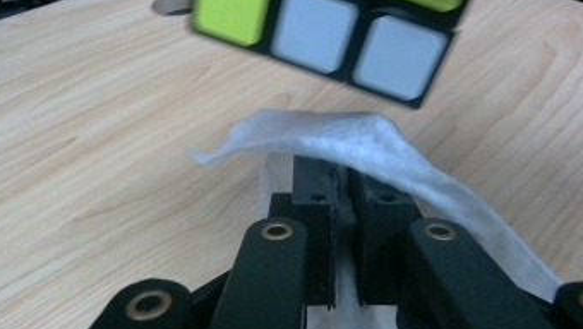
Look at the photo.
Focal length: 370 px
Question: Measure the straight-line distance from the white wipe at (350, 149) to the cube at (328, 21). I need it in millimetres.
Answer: My estimate is 35 millimetres.

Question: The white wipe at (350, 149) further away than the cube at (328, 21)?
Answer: Yes

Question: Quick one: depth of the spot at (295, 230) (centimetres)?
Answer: 7.2 centimetres.

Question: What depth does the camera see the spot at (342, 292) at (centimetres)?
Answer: Roughly 8.8 centimetres from the viewpoint.

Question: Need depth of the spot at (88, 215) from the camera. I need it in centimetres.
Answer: 18.6 centimetres or so.

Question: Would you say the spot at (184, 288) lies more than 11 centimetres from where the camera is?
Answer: No

